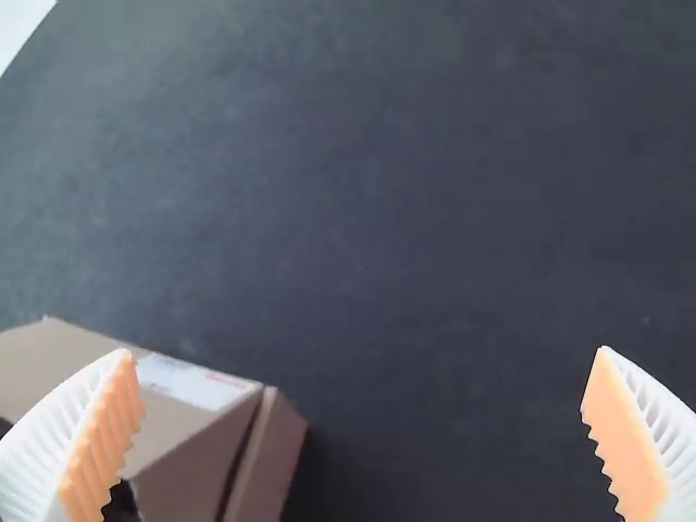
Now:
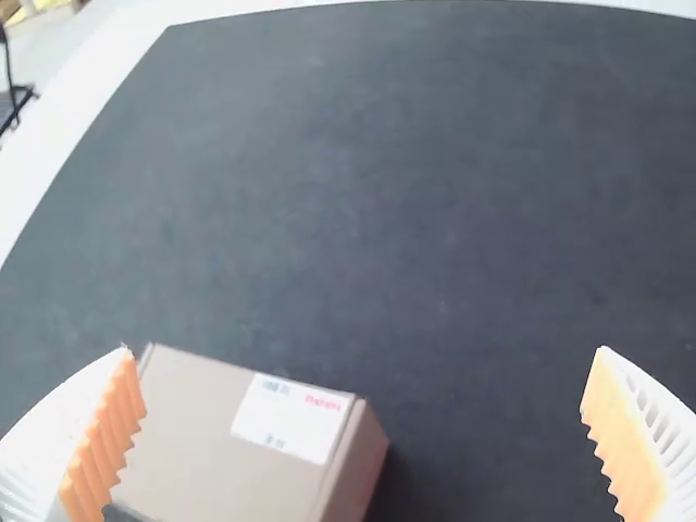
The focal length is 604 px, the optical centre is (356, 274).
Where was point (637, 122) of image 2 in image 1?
[582, 64]
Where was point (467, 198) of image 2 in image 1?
[388, 142]
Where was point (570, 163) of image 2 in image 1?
[505, 106]
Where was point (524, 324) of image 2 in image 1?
[453, 287]
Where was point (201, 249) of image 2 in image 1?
[102, 203]
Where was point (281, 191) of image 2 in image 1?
[185, 137]
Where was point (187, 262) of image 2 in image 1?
[87, 218]
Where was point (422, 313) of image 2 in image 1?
[337, 273]
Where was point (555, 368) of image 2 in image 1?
[489, 337]
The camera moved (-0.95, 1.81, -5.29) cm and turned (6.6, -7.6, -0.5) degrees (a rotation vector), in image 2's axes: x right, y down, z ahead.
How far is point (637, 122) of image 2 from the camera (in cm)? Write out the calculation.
Match in image 1: (582, 64)
Lens distortion: too large to triangulate
Depth by eye ~ 56.2 cm
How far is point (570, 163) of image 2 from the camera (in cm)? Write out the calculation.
Match in image 1: (505, 106)
Lens distortion: too large to triangulate
Depth by eye ~ 54.9 cm
